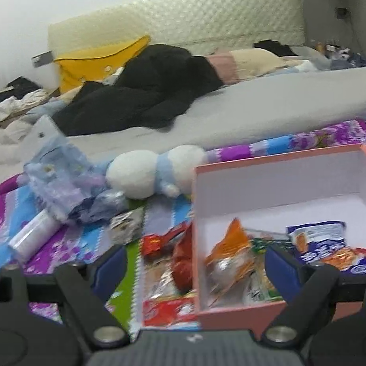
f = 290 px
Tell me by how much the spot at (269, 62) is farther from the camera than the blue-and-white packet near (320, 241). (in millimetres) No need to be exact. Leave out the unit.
796
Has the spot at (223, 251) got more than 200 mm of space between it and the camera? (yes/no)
yes
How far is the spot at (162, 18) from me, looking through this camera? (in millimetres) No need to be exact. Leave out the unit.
1772
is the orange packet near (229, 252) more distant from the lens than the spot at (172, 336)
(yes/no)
yes
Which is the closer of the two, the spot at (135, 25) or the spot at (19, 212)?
spot at (19, 212)
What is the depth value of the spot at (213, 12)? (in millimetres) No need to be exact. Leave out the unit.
1757
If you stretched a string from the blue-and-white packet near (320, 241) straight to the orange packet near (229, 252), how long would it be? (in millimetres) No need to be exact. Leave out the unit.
152
